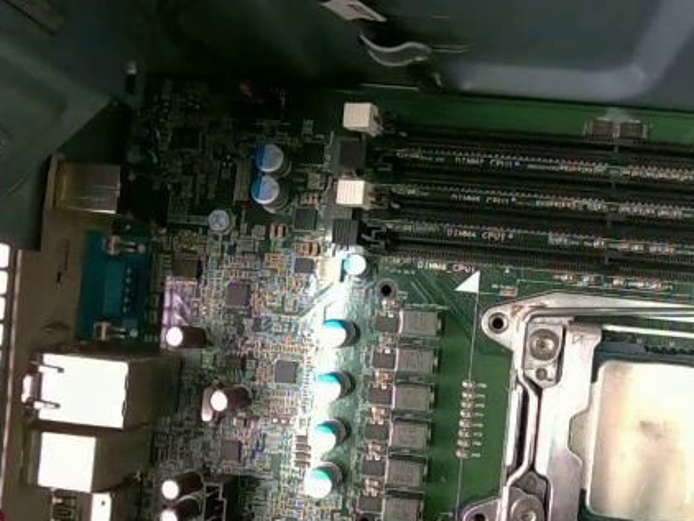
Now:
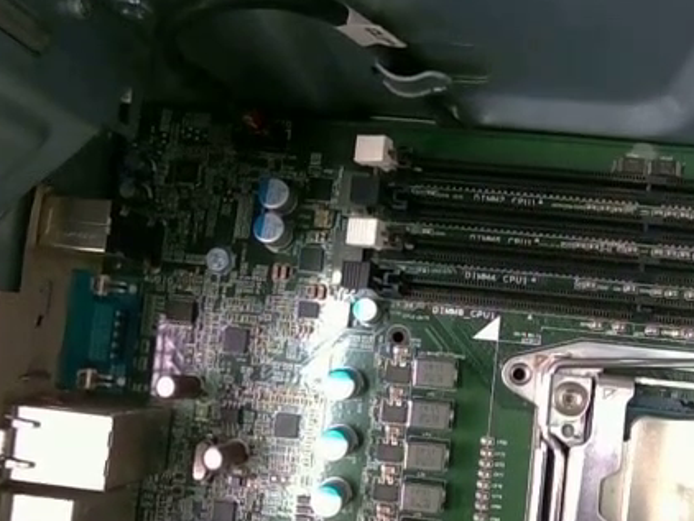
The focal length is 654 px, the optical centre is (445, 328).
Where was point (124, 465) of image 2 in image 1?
[139, 408]
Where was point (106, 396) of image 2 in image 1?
[120, 347]
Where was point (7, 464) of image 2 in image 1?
[35, 405]
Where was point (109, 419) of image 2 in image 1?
[125, 365]
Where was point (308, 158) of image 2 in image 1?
[301, 124]
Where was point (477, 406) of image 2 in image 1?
[459, 353]
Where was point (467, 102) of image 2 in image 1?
[449, 70]
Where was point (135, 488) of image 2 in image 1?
[149, 430]
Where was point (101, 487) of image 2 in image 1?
[120, 425]
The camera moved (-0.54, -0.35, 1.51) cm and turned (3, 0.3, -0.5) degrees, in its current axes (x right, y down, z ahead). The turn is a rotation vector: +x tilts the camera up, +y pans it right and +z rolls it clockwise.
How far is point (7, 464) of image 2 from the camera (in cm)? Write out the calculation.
In image 1: (35, 405)
Lens distortion: small
Corrected for the turn = (35, 405) rotated by (-3, -0.3, 0.5) degrees = (26, 437)
Parallax in y = 437 − 464 = -27 px
Pixels from centre = 437 − 328 = 109 px
Depth = (focal length × move down − pixels from centre × move ahead) / parallax = (654 × (-0.35) − 109 × 1.51) / (-27) = (-228.9 − 164.59) / (-27) = -393.49 / (-27) = 14.6 cm
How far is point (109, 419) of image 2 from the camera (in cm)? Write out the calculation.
In image 1: (125, 365)
Lens distortion: small
Corrected for the turn = (125, 365) rotated by (-3, -0.3, 0.5) degrees = (119, 397)
Parallax in y = 397 − 419 = -22 px
Pixels from centre = 397 − 328 = 69 px
Depth = (focal length × move down − pixels from centre × move ahead) / parallax = (654 × (-0.35) − 69 × 1.51) / (-22) = (-228.9 − 104.19) / (-22) = -333.09 / (-22) = 15.1 cm
